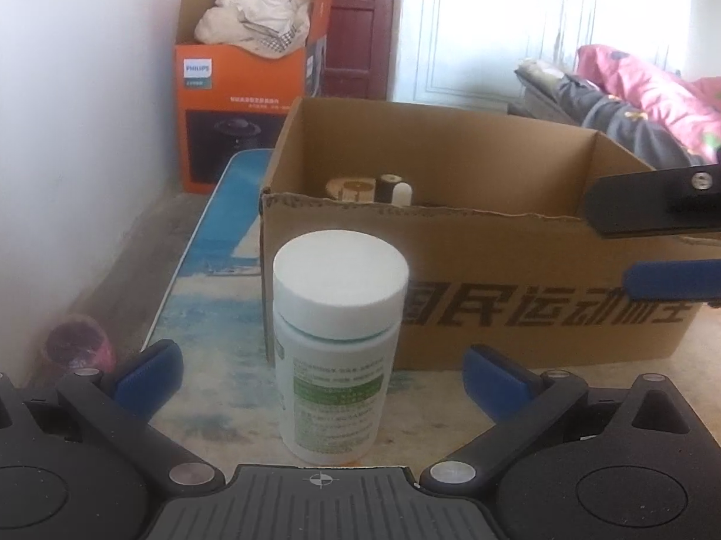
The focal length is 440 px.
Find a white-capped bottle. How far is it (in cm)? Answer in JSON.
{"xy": [339, 344], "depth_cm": 15.0}
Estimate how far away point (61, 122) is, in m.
0.831
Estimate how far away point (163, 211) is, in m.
1.371
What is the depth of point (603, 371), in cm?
24.5
